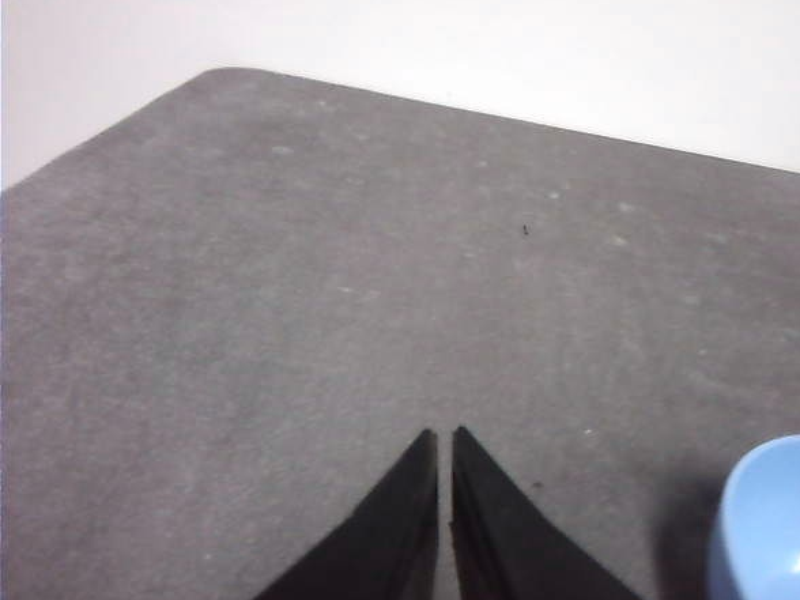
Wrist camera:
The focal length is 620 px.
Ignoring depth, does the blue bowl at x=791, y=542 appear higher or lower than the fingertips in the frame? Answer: In the frame, the blue bowl at x=791, y=542 appears lower than the fingertips.
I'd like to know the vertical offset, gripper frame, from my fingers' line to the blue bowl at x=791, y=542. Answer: Offset is 4.3 inches down.
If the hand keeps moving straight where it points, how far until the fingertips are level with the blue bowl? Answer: Approximately 3.8 inches.
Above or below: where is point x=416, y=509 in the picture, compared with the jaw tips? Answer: Point x=416, y=509 appears below the jaw tips in the picture.
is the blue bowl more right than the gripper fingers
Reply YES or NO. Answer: YES
